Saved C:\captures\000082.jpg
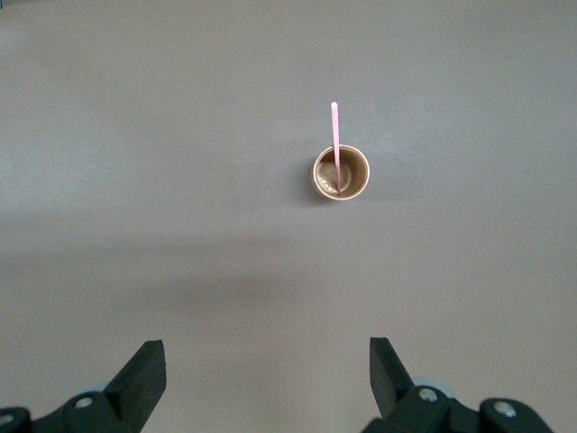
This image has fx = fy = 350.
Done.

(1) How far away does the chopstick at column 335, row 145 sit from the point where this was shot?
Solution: around 20.0 in
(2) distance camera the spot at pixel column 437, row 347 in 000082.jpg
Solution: around 25.9 in
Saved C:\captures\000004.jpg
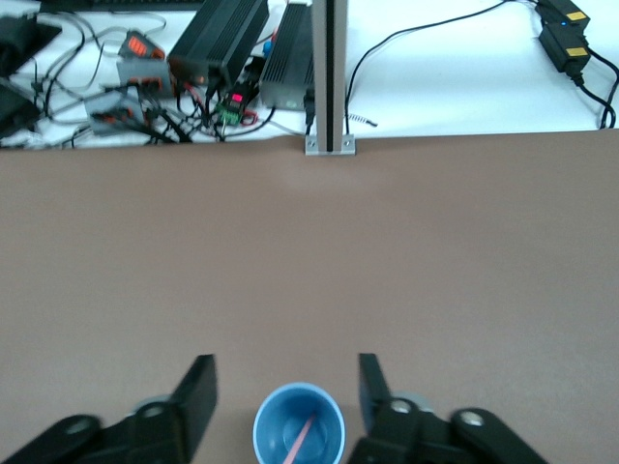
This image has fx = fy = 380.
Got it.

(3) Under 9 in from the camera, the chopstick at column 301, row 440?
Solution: no
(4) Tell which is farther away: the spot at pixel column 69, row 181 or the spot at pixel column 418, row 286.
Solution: the spot at pixel column 69, row 181
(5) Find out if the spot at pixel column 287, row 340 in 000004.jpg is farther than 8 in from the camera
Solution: yes
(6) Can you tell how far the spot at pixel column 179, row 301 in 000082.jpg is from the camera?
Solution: around 26.1 in
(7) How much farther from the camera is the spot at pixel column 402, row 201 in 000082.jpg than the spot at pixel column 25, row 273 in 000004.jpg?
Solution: 4.7 in
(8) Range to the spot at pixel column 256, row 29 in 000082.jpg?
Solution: around 24.0 in
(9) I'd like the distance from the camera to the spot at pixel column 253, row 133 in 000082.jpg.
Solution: around 24.7 in
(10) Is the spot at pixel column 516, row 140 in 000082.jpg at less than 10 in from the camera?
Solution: no
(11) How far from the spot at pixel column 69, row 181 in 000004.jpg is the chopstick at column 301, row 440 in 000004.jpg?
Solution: around 20.6 in
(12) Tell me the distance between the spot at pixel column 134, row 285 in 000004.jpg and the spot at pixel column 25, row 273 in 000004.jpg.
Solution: around 6.4 in
